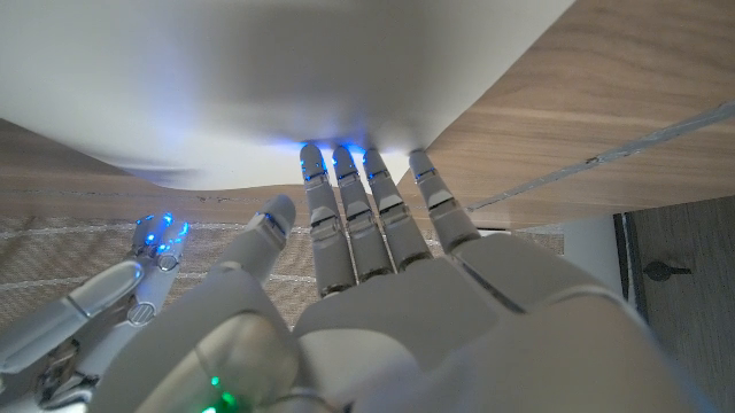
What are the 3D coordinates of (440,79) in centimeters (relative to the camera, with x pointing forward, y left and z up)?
(10.3, -3.2, 4.9)

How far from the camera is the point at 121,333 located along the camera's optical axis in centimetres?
16.9

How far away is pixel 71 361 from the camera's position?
0.521ft

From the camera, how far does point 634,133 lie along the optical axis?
149mm

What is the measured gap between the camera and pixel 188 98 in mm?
120

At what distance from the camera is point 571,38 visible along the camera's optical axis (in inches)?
3.44

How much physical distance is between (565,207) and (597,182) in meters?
0.123

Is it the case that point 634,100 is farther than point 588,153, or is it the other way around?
point 588,153

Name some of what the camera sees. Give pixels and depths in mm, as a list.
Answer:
- pale sheet (345,69): 99 mm

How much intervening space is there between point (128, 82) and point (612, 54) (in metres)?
0.194

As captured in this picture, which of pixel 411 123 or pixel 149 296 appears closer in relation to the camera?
pixel 411 123

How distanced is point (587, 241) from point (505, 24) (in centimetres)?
191.6

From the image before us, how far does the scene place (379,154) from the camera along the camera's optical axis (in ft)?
0.551

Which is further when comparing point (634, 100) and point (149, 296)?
point (149, 296)

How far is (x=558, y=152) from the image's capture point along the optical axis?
0.177 meters

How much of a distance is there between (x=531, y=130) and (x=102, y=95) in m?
0.223

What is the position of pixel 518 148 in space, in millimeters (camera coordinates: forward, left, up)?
(174, -106, 40)

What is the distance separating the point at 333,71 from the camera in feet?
0.330
